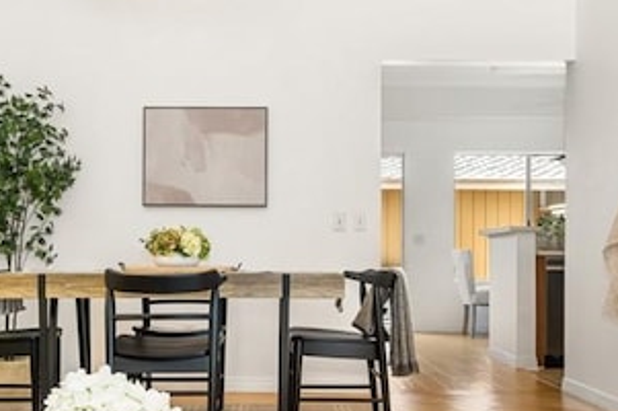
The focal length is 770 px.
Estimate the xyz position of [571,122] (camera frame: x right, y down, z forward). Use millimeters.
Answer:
(1606, -504, 4926)

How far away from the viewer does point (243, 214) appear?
4808 mm

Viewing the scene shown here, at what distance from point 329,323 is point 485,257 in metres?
5.66

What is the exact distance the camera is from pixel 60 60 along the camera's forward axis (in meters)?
4.78

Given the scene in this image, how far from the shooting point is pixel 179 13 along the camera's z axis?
4.83 metres

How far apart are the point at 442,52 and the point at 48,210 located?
259 centimetres

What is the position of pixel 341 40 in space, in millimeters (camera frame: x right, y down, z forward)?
(195, -1022, 4906)

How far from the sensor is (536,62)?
4.92 m

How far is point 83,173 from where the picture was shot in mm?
4747

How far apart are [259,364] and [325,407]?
0.72m

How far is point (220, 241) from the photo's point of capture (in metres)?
4.80

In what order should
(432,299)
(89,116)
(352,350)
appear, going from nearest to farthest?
(352,350)
(89,116)
(432,299)

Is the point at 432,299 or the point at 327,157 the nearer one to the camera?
the point at 327,157

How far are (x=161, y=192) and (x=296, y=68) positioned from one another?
114cm

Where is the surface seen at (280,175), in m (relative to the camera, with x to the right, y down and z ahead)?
(-0.19, -0.18, 4.83)

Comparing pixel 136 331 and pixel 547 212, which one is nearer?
pixel 136 331

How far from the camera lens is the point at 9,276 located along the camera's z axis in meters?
3.18

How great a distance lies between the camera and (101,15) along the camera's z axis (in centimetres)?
481

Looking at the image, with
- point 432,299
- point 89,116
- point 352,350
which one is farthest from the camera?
point 432,299

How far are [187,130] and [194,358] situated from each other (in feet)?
6.98

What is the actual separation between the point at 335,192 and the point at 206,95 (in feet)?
3.29

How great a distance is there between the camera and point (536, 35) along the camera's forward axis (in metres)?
4.95
